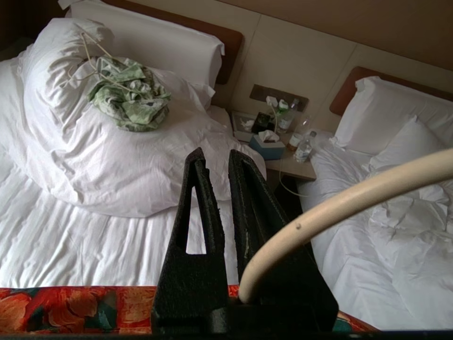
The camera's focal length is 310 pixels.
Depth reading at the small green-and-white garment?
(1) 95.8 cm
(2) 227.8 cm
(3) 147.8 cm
(1)
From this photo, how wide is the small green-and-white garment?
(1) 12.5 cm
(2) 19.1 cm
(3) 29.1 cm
(3)
